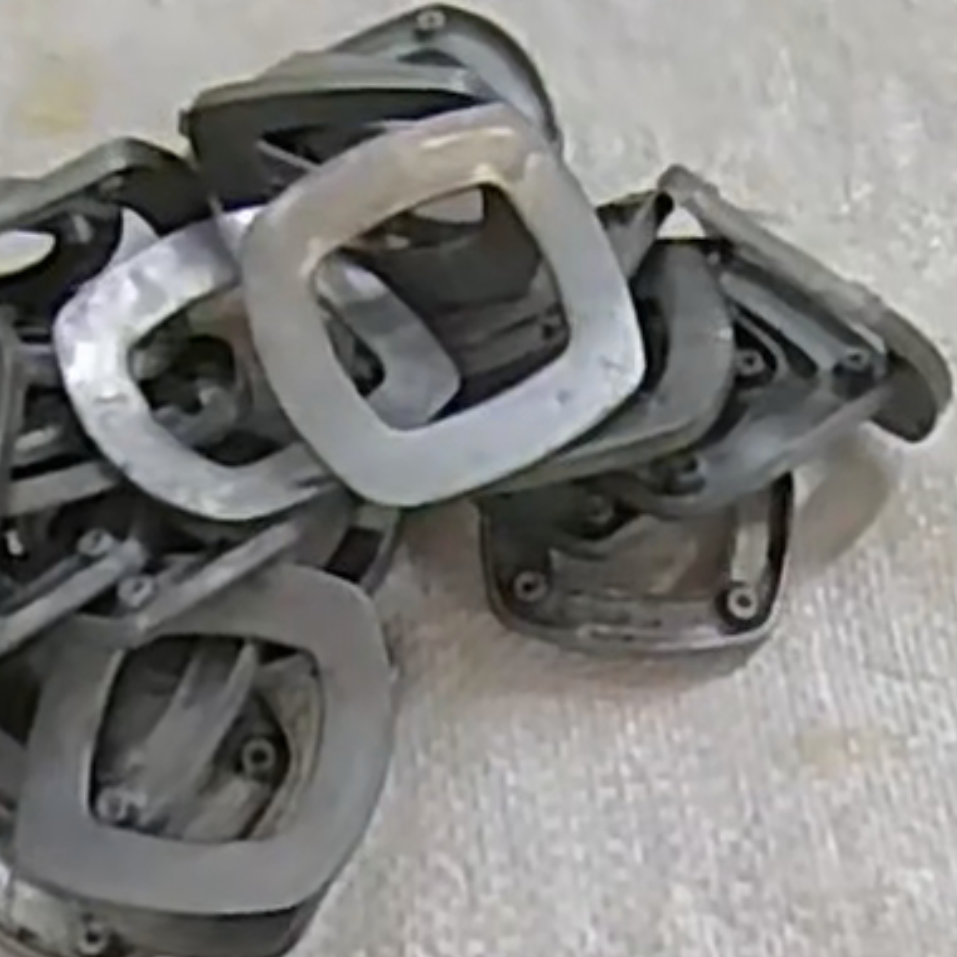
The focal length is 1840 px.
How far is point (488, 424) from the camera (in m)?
0.297
